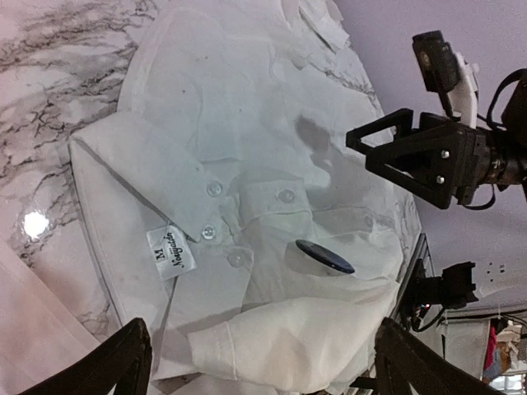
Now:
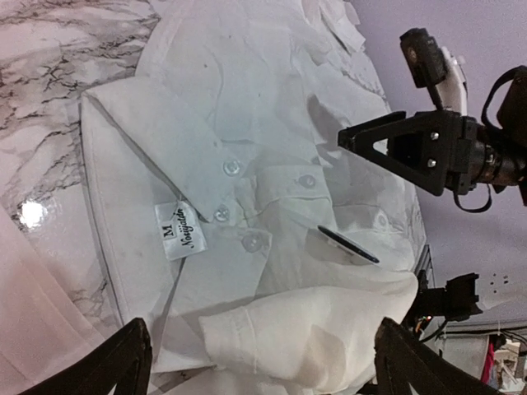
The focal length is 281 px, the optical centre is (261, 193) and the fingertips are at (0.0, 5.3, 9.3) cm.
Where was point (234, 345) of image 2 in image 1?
[216, 357]
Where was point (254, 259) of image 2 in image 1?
[239, 274]
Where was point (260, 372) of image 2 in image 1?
[240, 378]
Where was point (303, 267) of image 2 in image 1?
[284, 279]
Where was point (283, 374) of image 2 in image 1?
[260, 379]
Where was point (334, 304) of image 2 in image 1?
[309, 315]
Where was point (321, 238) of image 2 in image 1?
[299, 253]
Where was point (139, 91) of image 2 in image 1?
[121, 128]
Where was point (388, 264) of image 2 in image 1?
[374, 264]
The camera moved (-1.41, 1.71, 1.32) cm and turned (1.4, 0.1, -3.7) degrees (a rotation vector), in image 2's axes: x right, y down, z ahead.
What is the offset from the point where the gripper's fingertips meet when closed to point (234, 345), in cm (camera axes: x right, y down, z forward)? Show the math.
In image 1: (216, 357)
Lens distortion: too large to triangulate
Depth by eye ≈ 8.8 cm
Right of the camera ≈ -0.9 cm
Down from the camera ≈ 5.3 cm
Offset = (right, down, depth) - fingertips = (-0.9, 5.3, 8.8) - (0.0, 5.3, 9.3) = (-0.9, 0.0, -0.5) cm
Between the fingers? yes
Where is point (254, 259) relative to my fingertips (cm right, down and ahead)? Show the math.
In image 1: (239, 274)
Lens distortion: small
Without the rotation = (239, 274) rotated by (-1.4, -0.1, 3.7) degrees = (233, 280)
Shift in x = 233 - 254 = -21 px
Pixels from centre = 233 - 261 = -28 px
Depth = (focal length · move right - pixels from centre · move ahead) / shift = (281 · (-1.41) - (-28) · 1.32) / (-21) = (-396.21 - (-36.96)) / (-21) = -359.25 / (-21) = 17.1 cm
Right of the camera = (x - centre x) · depth / focal length = (254 - 261) · 17.1 / 281 = -0.4 cm
Down from the camera = (y - centre y) · depth / focal length = (259 - 193) · 17.1 / 281 = 4.0 cm
Offset = (right, down, depth) - fingertips = (-0.4, 4.0, 17.1) - (0.0, 5.3, 9.3) = (-0.4, -1.3, 7.8) cm
Between the fingers? no
